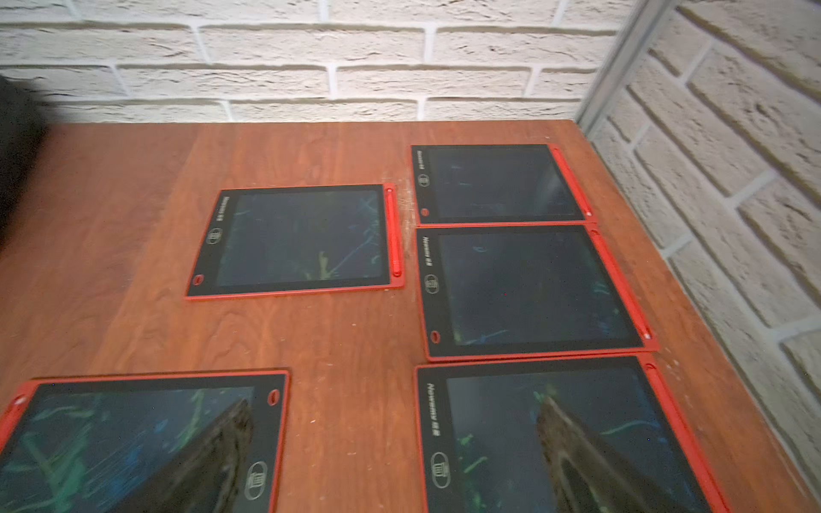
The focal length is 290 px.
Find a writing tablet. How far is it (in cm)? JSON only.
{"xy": [297, 240], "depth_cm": 32.1}
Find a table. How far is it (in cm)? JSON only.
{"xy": [347, 338], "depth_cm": 26.8}
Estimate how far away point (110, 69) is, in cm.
38.9
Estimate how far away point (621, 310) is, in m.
0.293
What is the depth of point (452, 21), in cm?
37.3
